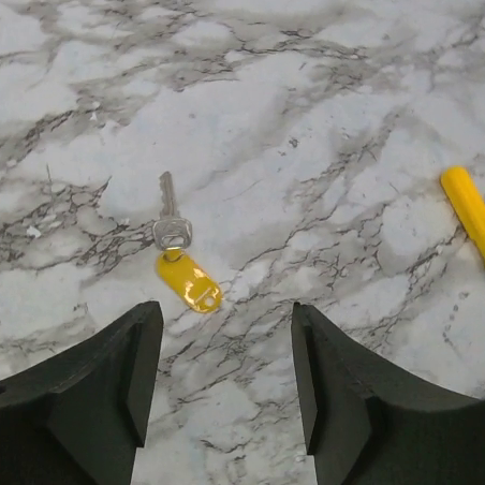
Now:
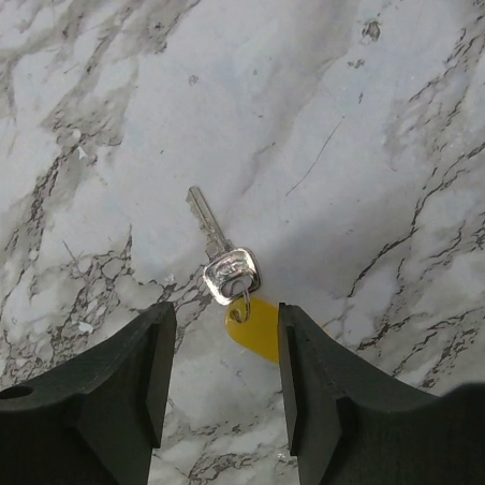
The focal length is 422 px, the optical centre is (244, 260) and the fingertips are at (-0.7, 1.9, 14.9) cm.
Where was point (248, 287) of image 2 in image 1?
[181, 244]
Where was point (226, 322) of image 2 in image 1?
[156, 261]
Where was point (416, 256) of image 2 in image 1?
[283, 260]
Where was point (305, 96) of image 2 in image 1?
[251, 155]
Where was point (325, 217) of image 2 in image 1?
[241, 221]
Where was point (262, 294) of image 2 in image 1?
[188, 251]
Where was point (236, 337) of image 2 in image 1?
[160, 273]
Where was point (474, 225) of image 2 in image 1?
[314, 254]
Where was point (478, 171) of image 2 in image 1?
[322, 228]
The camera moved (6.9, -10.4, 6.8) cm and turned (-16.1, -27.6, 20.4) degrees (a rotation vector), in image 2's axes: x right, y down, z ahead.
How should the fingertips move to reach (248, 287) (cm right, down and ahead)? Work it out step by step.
Match in image 1: (181, 244)
Lens distortion: small
Corrected for the turn = (181, 244) rotated by (16.1, 27.6, -20.4) degrees = (364, 104)
Disparity in y = 104 - 287 = -183 px
Pixels from centre = 104 - 260 = -156 px
Depth = (focal length * move down - pixels from centre * move ahead) / disparity = (422 * (-10.4) - (-156) * 6.8) / (-183) = (-4388.8 - (-1060.8)) / (-183) = -3328 / (-183) = 18.2 cm
Right of the camera = (x - centre x) * depth / focal length = (248 - 244) * 18.2 / 422 = 0.2 cm
Down from the camera = (y - centre y) * depth / focal length = (287 - 260) * 18.2 / 422 = 1.2 cm
Offset = (right, down, depth) - fingertips = (0.2, 1.2, 18.2) - (-0.7, 1.9, 14.9) = (0.9, -0.7, 3.3) cm
Between the fingers? no
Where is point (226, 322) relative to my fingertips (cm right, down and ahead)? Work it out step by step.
Match in image 1: (156, 261)
Lens distortion: small
Corrected for the turn = (156, 261) rotated by (16.1, 27.6, -20.4) degrees = (345, 133)
Disparity in y = 133 - 322 = -189 px
Pixels from centre = 133 - 260 = -127 px
Depth = (focal length * move down - pixels from centre * move ahead) / disparity = (422 * (-10.4) - (-127) * 6.8) / (-189) = (-4388.8 - (-863.6)) / (-189) = -3525.2 / (-189) = 18.7 cm
Right of the camera = (x - centre x) * depth / focal length = (226 - 244) * 18.7 / 422 = -0.8 cm
Down from the camera = (y - centre y) * depth / focal length = (322 - 260) * 18.7 / 422 = 2.7 cm
Offset = (right, down, depth) - fingertips = (-0.8, 2.7, 18.7) - (-0.7, 1.9, 14.9) = (-0.1, 0.8, 3.8) cm
Between the fingers? no
